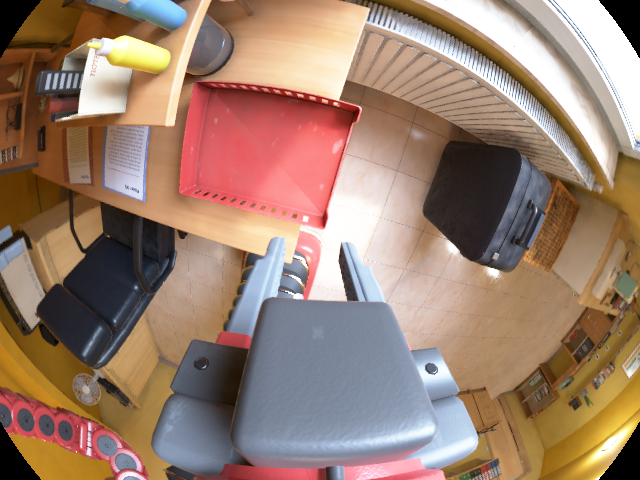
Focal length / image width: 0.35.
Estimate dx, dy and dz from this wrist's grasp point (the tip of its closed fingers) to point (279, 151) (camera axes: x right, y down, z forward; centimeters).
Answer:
(-8.1, -19.7, 27.6)

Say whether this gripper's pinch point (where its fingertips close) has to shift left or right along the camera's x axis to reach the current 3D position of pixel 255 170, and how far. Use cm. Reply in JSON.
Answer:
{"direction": "left", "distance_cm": 13.8}

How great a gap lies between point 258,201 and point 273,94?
9.58 inches

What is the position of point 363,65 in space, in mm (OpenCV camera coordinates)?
(158, -632, 619)

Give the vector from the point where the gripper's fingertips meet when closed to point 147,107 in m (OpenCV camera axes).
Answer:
(-0.247, -0.201, 0.045)

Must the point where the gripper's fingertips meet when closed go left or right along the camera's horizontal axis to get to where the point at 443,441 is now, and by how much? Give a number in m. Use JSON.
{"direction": "right", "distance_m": 0.035}

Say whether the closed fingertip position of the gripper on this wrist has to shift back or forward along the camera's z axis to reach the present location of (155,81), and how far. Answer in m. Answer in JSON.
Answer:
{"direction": "forward", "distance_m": 0.028}

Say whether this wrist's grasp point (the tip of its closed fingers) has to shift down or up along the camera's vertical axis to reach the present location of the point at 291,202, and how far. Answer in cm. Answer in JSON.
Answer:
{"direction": "up", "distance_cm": 9.2}

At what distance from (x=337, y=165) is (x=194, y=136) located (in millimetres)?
332

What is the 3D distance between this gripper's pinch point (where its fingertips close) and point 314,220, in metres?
0.314

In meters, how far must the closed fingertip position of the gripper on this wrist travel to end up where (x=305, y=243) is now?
1.002

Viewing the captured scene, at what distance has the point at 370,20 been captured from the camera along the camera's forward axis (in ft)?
1.071

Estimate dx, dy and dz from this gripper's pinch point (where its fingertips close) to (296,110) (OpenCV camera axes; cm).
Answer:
(-4.3, -27.6, 23.6)

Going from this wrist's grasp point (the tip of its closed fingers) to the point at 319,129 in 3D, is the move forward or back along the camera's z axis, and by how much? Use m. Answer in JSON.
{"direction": "forward", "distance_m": 0.253}

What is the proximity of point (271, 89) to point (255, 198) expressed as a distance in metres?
0.246

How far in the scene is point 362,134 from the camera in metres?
1.094

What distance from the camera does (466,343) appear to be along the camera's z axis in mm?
1848

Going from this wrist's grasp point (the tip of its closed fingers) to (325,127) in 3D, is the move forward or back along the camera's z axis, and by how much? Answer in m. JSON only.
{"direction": "forward", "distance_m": 0.250}

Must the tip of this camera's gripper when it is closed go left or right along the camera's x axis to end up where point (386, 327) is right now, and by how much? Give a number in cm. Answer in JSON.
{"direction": "right", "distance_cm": 1.9}

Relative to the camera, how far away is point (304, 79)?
1.236ft
